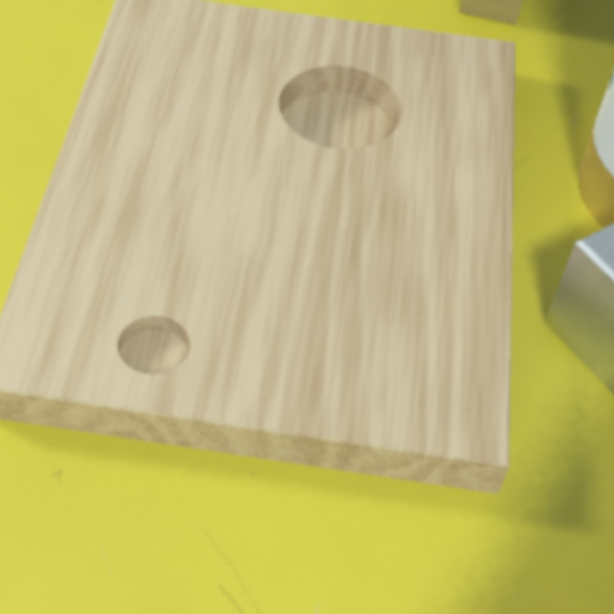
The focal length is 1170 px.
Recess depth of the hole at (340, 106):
0.3 inches
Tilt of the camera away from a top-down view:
39 deg
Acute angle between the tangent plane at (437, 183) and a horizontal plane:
0 deg
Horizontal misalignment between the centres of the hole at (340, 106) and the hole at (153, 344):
3.3 inches
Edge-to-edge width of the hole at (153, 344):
0.6 inches
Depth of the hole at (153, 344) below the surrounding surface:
0.2 inches
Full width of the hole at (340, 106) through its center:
1.2 inches
